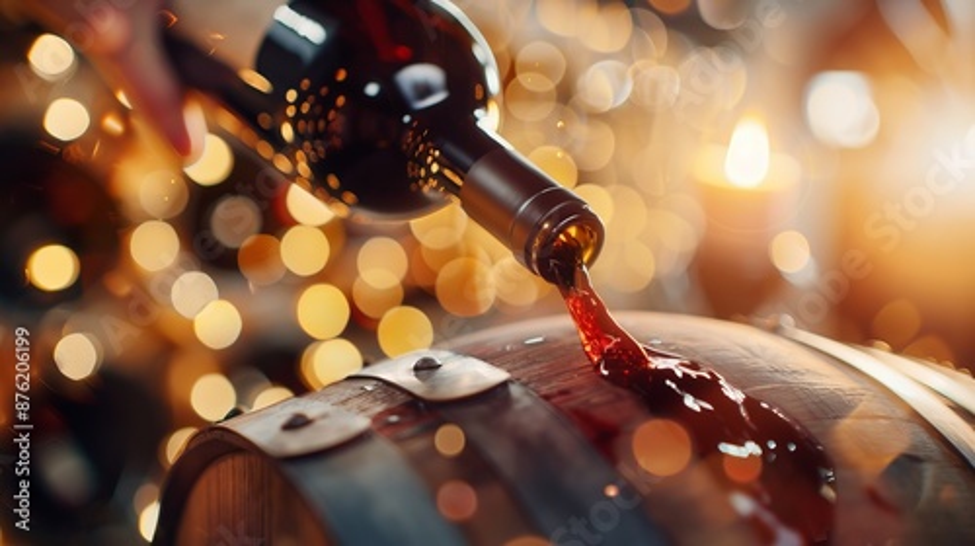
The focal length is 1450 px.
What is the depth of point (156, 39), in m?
0.601
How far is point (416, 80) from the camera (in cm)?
56.1
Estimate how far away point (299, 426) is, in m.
0.474
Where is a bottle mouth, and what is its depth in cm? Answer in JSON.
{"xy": [556, 233], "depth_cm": 46.7}
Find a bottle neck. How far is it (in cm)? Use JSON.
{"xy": [513, 197], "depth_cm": 47.6}
